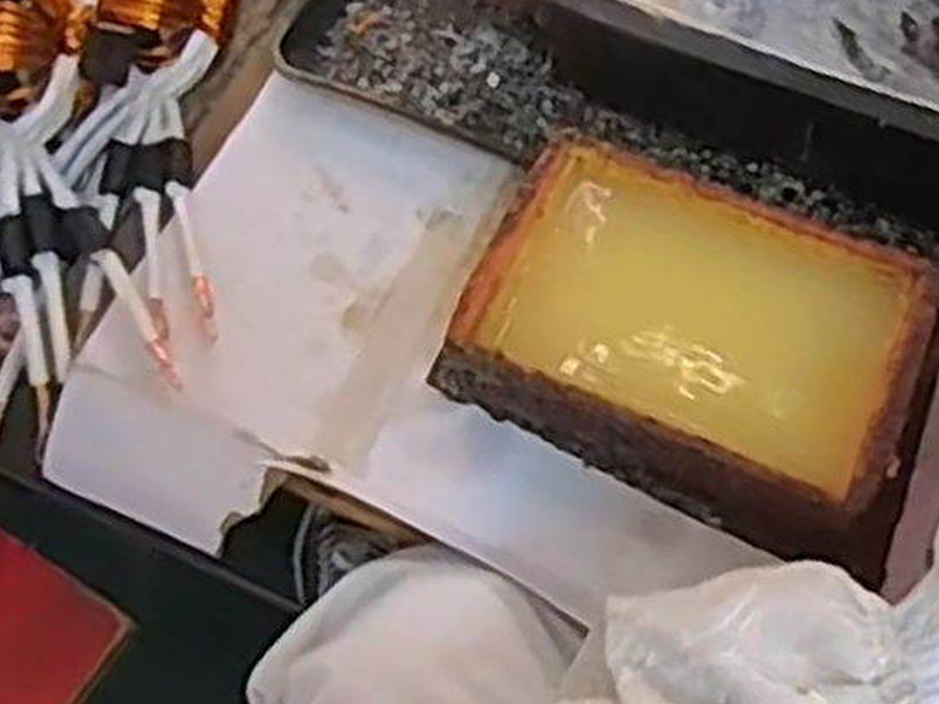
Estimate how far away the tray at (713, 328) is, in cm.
60.1
